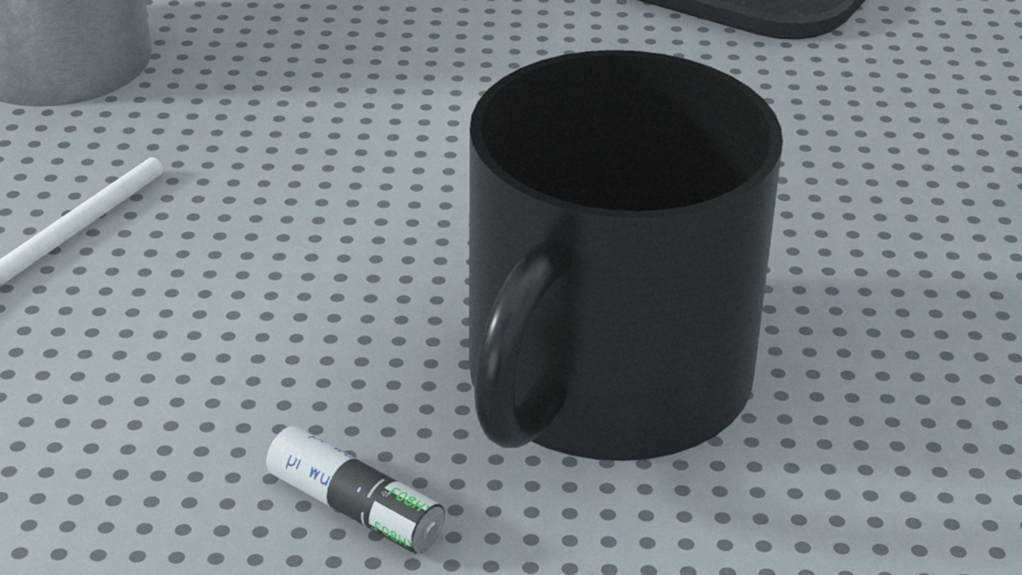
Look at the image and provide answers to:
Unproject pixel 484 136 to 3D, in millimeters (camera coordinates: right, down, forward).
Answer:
(-7, -41, 502)

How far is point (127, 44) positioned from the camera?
655 mm

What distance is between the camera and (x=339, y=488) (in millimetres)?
481

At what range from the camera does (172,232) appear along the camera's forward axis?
0.590m

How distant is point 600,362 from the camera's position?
0.488 meters

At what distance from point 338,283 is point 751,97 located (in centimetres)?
14.4

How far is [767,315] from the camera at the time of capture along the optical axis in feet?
1.840

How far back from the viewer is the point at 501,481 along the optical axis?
501 millimetres

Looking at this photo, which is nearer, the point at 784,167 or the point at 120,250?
the point at 120,250

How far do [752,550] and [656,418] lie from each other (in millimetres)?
45

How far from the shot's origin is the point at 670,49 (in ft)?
2.256

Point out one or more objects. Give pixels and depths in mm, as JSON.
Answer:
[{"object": "battery", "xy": [356, 489], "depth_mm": 479}]

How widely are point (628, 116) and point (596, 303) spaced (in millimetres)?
80

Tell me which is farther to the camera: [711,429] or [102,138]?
[102,138]

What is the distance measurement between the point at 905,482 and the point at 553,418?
9.8 centimetres

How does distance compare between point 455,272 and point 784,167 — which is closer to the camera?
point 455,272

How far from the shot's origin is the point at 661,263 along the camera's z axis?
18.43 inches

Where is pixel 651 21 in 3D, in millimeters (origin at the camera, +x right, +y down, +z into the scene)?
(53, -101, 705)
